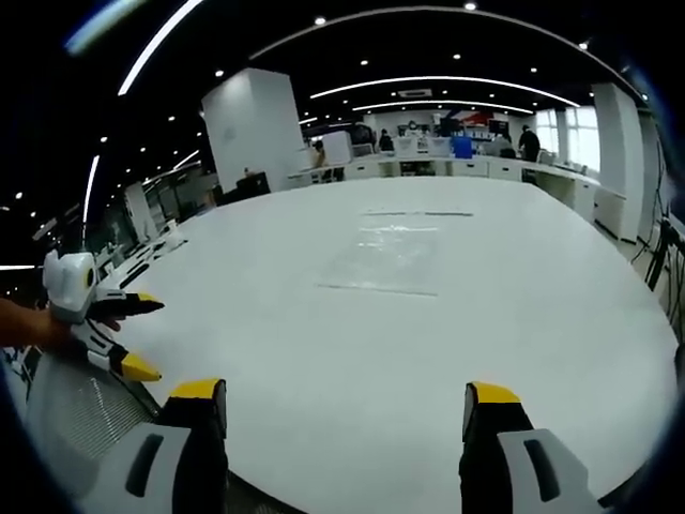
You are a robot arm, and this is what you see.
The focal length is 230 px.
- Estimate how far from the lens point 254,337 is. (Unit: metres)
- 0.260 metres.
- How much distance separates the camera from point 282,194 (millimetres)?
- 1232 millimetres.
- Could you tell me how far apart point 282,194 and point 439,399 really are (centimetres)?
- 129.8 centimetres.
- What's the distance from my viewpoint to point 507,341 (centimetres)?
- 18.3 centimetres.
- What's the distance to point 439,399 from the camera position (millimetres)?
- 155 millimetres.
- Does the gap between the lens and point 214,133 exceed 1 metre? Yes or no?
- Yes.
